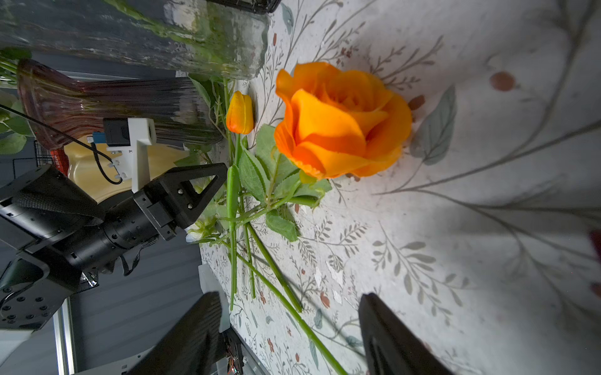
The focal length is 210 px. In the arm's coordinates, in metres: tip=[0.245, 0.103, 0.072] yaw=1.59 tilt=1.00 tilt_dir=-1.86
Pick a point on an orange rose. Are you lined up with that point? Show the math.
Orange rose: pixel (343, 130)
Going straight down, the gripper lands at: (383, 257)
Offset right in the image ≈ 0.003 m
Offset up in the image ≈ 0.071 m
Image right, in the arm's axes = (cos(yaw), sin(yaw)) = (cos(1.59), sin(1.59)) = (-0.019, 1.000)
Image up, in the arm's axes = (-sin(yaw), cos(yaw)) = (-1.000, -0.019)
Move = offset right * image right + offset up * image up = 0.003 * (-0.019, 1.000) + 0.071 * (-1.000, -0.019) = (-0.071, 0.002) m
Target = tip + move = (0.245, 0.103) + (-0.071, 0.002) = (0.174, 0.105) m
Length of the move = sqrt((-0.071)^2 + 0.002^2) = 0.071 m
Lined up (within 0.02 m)? 0.071 >= 0.02, so no
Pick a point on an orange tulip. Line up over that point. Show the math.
Orange tulip: pixel (238, 119)
Going straight down, the gripper lands at: (383, 257)
Offset right in the image ≈ -0.173 m
Offset up in the image ≈ 0.087 m
Image right, in the arm's axes = (cos(yaw), sin(yaw)) = (cos(1.59), sin(1.59)) = (-0.019, 1.000)
Image up, in the arm's axes = (-sin(yaw), cos(yaw)) = (-1.000, -0.019)
Move = offset right * image right + offset up * image up = -0.173 * (-0.019, 1.000) + 0.087 * (-1.000, -0.019) = (-0.084, -0.175) m
Target = tip + move = (0.245, 0.103) + (-0.084, -0.175) = (0.161, -0.072) m
Length of the move = sqrt((-0.084)^2 + (-0.175)^2) = 0.194 m
Already lined up (within 0.02 m)? 0.194 >= 0.02, so no
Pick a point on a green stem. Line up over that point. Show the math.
Green stem: pixel (303, 324)
Going straight down, the gripper lands at: (383, 257)
Offset right in the image ≈ -0.073 m
Offset up in the image ≈ -0.103 m
Image right, in the arm's axes = (cos(yaw), sin(yaw)) = (cos(1.59), sin(1.59)) = (-0.019, 1.000)
Image up, in the arm's axes = (-sin(yaw), cos(yaw)) = (-1.000, -0.019)
Move = offset right * image right + offset up * image up = -0.073 * (-0.019, 1.000) + (-0.103) * (-1.000, -0.019) = (0.104, -0.071) m
Target = tip + move = (0.245, 0.103) + (0.104, -0.071) = (0.349, 0.032) m
Length of the move = sqrt(0.104^2 + (-0.071)^2) = 0.126 m
Already lined up (within 0.02 m)? 0.126 >= 0.02, so no
